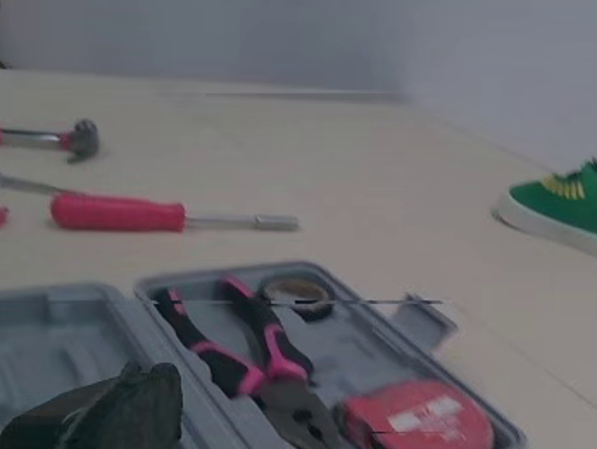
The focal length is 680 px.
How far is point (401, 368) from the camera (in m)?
0.353
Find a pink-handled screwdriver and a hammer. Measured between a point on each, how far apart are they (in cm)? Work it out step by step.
Pink-handled screwdriver: at (78, 211), depth ~ 44.3 cm
Hammer: at (81, 142), depth ~ 56.3 cm
Difference in the image plane ~ 9.0 cm
Depth difference = 56.3 - 44.3 = 12.0 cm
Straight-line distance = sqrt(difference in the image plane**2 + depth difference**2) = sqrt(9.0**2 + 12.0**2) = 15.0 cm
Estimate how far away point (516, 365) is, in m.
0.399
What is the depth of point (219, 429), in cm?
27.2
